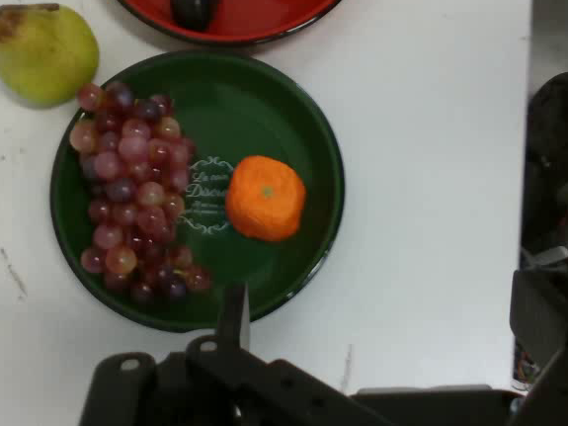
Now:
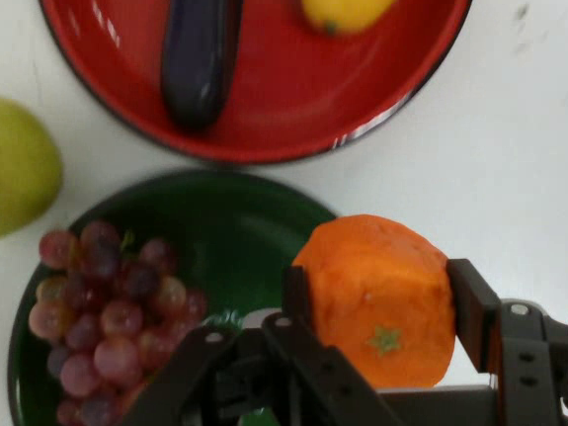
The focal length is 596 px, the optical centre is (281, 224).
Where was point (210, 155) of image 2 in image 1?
[202, 37]
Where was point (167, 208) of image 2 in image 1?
[171, 75]
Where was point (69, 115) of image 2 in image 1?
[104, 26]
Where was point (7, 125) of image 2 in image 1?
[68, 12]
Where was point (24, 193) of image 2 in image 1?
[75, 57]
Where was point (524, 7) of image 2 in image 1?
out of view
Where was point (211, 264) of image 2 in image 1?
[200, 119]
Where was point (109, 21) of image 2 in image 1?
out of view
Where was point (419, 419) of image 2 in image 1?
on the gripper
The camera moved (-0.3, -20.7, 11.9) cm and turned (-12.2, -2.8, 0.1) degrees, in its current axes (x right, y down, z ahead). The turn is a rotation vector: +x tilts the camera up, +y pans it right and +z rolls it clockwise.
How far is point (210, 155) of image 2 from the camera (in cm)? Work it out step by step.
In image 1: (202, 37)
Lens distortion: small
Without the rotation = (202, 37) rotated by (12.2, 2.8, -0.1) degrees = (225, -113)
Shift in y = -113 − 155 = -268 px
Pixels from centre = -113 − 224 = -337 px
Depth = (focal length × move down − pixels from centre × move ahead) ÷ shift = (596 × (-20.7) − (-337) × 11.9) ÷ (-268) = (-12337.2 − (-4010.3)) ÷ (-268) = -8326.9 ÷ (-268) = 31.1 cm
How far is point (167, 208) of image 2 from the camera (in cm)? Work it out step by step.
In image 1: (171, 75)
Lens distortion: small
Without the rotation = (171, 75) rotated by (12.2, 2.8, -0.1) degrees = (193, -68)
Shift in y = -68 − 208 = -276 px
Pixels from centre = -68 − 224 = -292 px
Depth = (focal length × move down − pixels from centre × move ahead) ÷ shift = (596 × (-20.7) − (-292) × 11.9) ÷ (-276) = (-12337.2 − (-3474.8)) ÷ (-276) = -8862.4 ÷ (-276) = 32.1 cm
